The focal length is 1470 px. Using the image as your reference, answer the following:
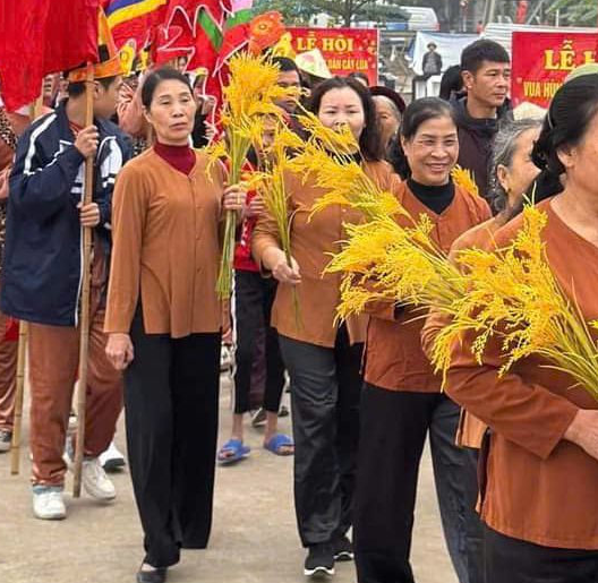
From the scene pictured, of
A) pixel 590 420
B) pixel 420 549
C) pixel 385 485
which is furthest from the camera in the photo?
pixel 420 549

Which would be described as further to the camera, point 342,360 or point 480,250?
point 342,360

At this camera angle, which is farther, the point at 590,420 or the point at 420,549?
the point at 420,549

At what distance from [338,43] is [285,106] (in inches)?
201

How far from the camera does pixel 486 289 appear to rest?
3038mm

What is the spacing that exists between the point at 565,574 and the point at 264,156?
11.1 feet

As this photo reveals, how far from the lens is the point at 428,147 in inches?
203

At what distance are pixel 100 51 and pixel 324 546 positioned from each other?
2649 mm

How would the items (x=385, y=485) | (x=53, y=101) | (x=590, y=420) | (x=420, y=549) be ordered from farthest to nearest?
(x=53, y=101) → (x=420, y=549) → (x=385, y=485) → (x=590, y=420)

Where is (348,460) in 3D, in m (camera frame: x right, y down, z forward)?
(0.22, 0.74, 6.42)

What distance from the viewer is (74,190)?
22.1 feet

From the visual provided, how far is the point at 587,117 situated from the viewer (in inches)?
126

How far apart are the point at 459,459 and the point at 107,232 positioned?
99.3 inches

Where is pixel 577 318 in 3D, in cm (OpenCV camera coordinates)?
(60, 6, 312)

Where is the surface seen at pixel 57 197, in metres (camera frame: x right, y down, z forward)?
(-1.08, -0.42, 6.67)

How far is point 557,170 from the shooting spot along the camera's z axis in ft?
11.1

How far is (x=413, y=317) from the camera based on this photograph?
4.99 m

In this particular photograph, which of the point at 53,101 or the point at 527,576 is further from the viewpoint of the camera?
the point at 53,101

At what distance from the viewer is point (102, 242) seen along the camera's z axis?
271 inches

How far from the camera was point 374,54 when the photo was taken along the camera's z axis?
1352cm

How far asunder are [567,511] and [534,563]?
0.50 ft

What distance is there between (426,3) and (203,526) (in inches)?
2105

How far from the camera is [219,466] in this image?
311 inches
